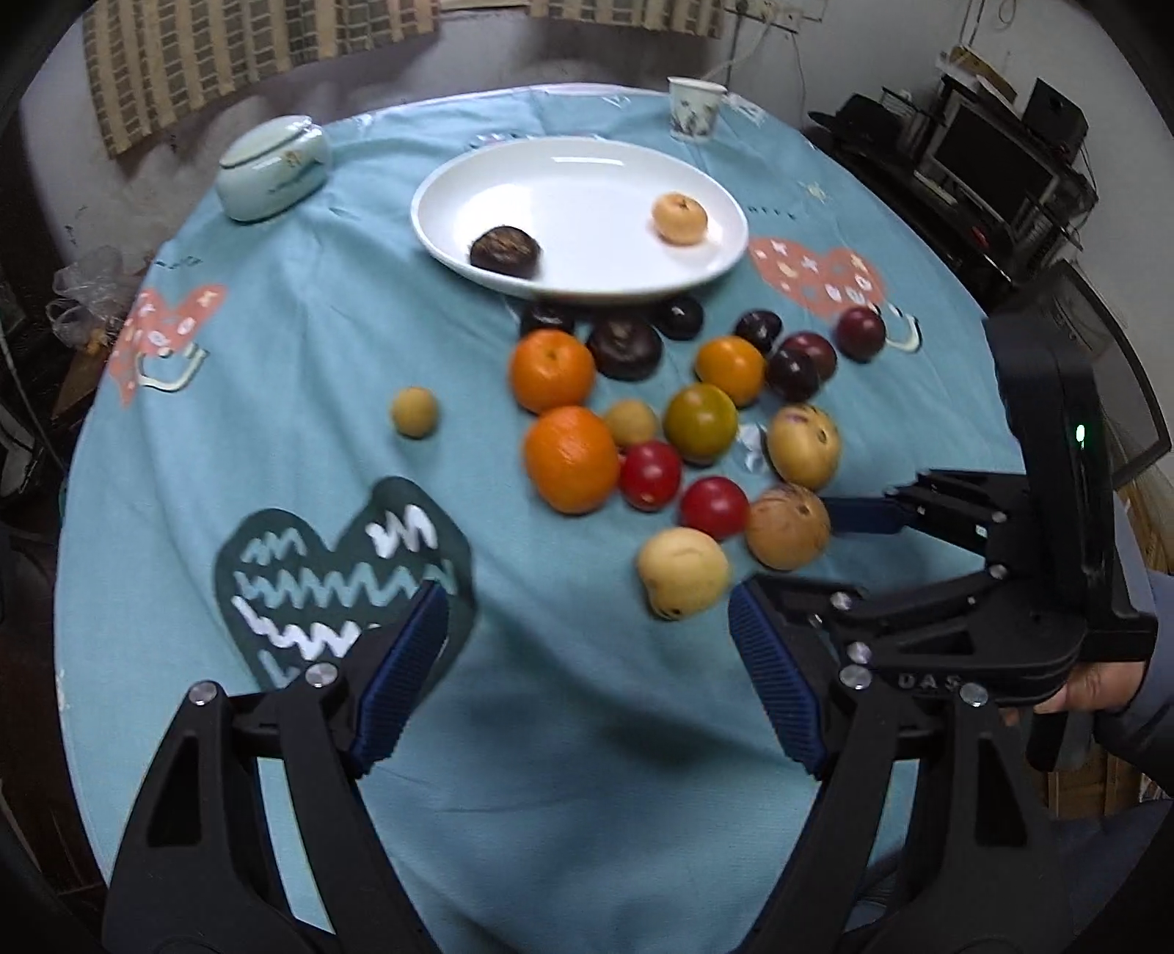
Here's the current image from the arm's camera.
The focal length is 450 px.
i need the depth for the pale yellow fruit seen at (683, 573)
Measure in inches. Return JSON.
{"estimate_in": 6.7}
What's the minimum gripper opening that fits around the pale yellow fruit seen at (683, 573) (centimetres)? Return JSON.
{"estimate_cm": 3.6}
